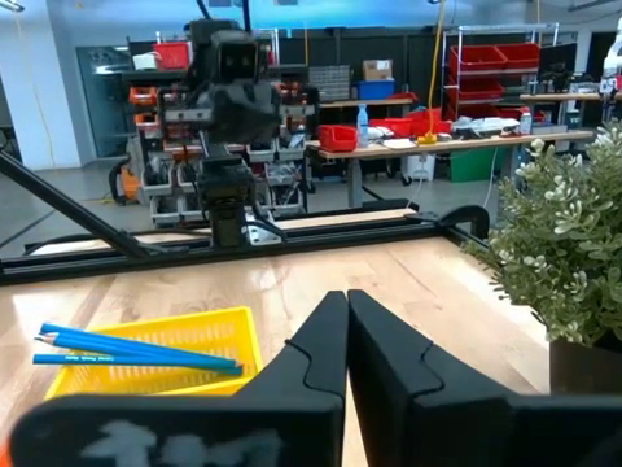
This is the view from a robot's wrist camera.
### From the camera's point of view, is pixel x=441, y=319 more than 30 cm away? Format: JSON
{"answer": true}

### depth of pixel x=577, y=35 relative to pixel x=463, y=127, how much more
Report lengths in centimeters. Format: JSON
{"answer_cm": 222}

### Judge whether pixel x=233, y=244 lies more than 100 cm away from the camera. Format: JSON
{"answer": false}

